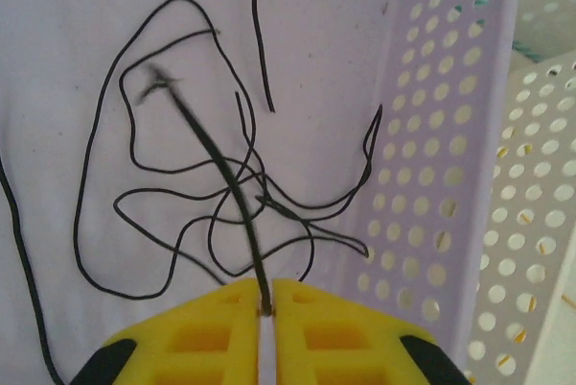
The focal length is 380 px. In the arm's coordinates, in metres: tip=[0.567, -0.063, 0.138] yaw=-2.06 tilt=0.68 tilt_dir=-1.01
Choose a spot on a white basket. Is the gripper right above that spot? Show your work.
White basket: at (375, 10)
Going straight down, the gripper lands at: (188, 249)
Gap right in the picture ≈ 0.113 m
Gap up in the picture ≈ 0.143 m
Picture right, in the arm's axes = (cos(yaw), sin(yaw)) = (cos(-2.06), sin(-2.06)) = (-0.470, -0.883)
Picture up, in the arm's axes = (-sin(yaw), cos(yaw)) = (0.883, -0.470)
Move = gap right · picture right + gap up · picture up = 0.113 · (-0.470, -0.883) + 0.143 · (0.883, -0.470) = (0.073, -0.167) m
Goal = tip + move = (0.567, -0.063) + (0.073, -0.167) = (0.640, -0.230) m
Distance to move = √(0.073² + (-0.167)²) = 0.182 m
Lined up (within 0.02 m)? 0.182 ≥ 0.02, so no
